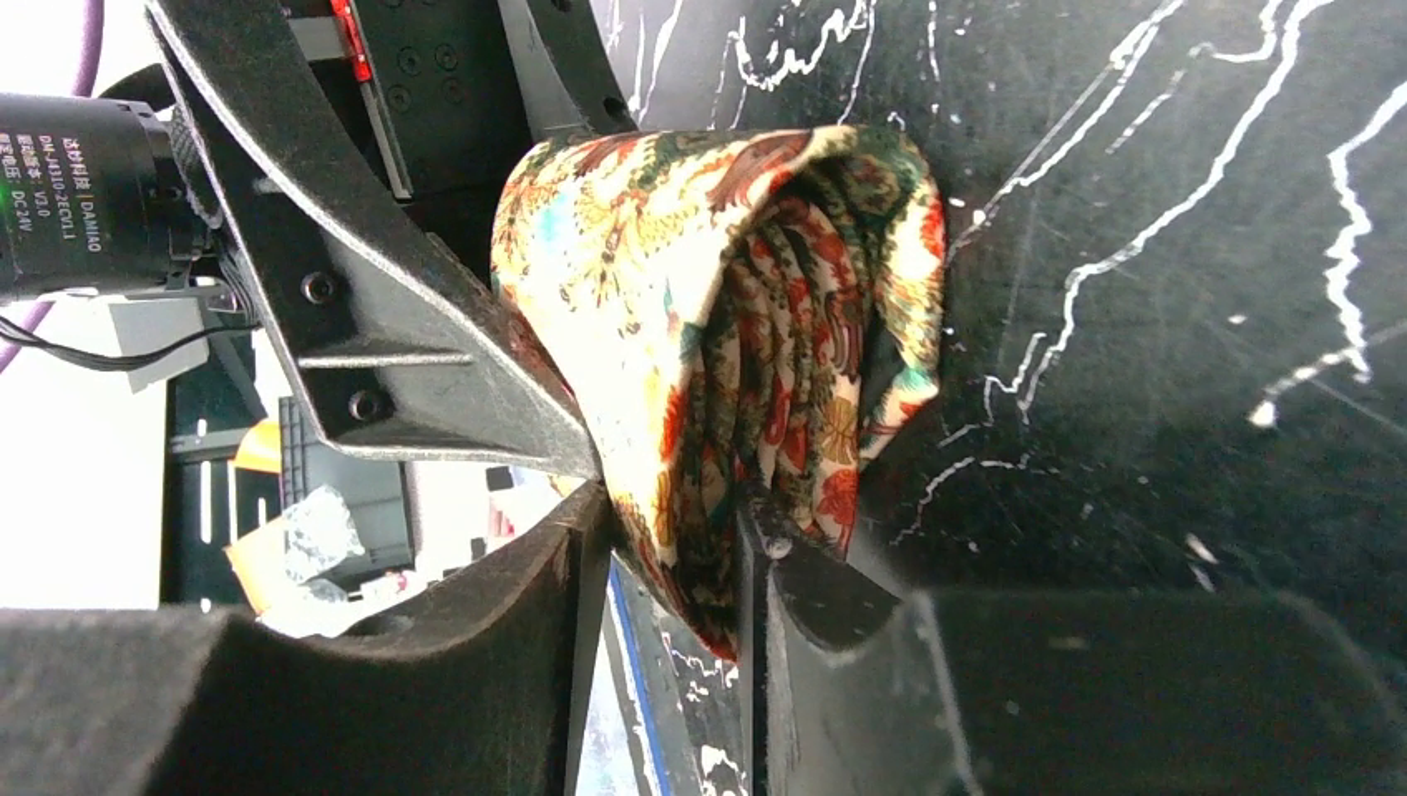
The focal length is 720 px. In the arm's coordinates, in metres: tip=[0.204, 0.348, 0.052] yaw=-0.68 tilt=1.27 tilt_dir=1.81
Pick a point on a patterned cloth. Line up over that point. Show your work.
Patterned cloth: at (720, 257)
Going straight down, the gripper lands at: (819, 467)
Gap right in the picture ≈ 0.042 m (measured in the arm's xy plane; from this camera angle, the point appears left of the landing spot)
Gap up in the picture ≈ 0.050 m
Picture right, in the arm's axes = (cos(yaw), sin(yaw)) = (cos(-0.68), sin(-0.68)) = (0.778, -0.629)
Picture up, in the arm's axes = (-sin(yaw), cos(yaw)) = (0.629, 0.778)
Move = gap right · picture right + gap up · picture up = 0.042 · (0.778, -0.629) + 0.050 · (0.629, 0.778) = (0.064, 0.012) m
New position = tip + move = (0.204, 0.348) + (0.064, 0.012) = (0.268, 0.360) m
Distance to move = √(0.064² + 0.012²) = 0.065 m
Lined up before moving (within 0.02 m)? 0.065 ≥ 0.02, so no
